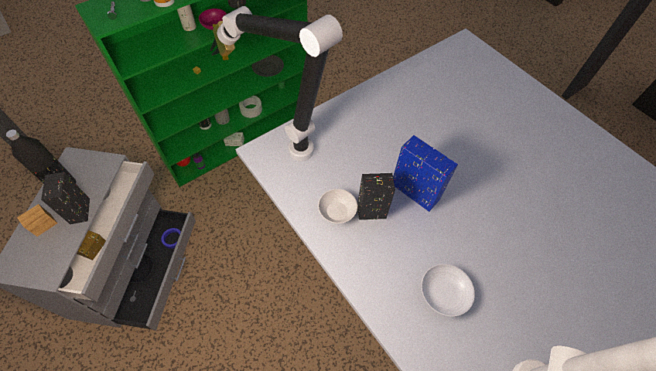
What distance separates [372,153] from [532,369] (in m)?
0.80

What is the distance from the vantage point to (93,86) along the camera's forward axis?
251.7cm

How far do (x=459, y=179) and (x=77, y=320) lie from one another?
1.70 metres

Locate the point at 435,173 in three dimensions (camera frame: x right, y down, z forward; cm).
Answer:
(31.0, -3.4, 116.5)

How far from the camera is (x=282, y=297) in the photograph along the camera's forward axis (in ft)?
6.07

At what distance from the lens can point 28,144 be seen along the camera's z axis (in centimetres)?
131.6

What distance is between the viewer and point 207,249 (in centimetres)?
196.8

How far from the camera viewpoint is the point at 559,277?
1.21 metres

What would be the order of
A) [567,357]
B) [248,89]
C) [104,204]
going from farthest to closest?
[248,89] → [104,204] → [567,357]

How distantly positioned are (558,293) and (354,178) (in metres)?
0.70

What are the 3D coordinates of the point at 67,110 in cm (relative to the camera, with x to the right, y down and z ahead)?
(-155.0, -44.9, 241.4)

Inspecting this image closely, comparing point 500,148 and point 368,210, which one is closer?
point 368,210

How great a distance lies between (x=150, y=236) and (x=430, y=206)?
1395 millimetres

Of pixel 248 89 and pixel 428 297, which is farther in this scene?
pixel 248 89

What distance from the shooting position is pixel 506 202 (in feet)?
4.42

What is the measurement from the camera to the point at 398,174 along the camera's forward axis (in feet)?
4.28

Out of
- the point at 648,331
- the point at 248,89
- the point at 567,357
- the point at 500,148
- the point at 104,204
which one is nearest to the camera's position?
the point at 567,357

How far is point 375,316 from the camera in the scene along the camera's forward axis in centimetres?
114.1

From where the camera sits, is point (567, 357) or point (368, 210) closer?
point (567, 357)

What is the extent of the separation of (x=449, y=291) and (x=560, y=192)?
55.2 cm

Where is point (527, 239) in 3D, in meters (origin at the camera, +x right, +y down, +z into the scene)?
(0.629, 0.169, 1.277)

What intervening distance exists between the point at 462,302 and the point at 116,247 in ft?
3.97

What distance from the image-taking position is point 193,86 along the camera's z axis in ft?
5.74
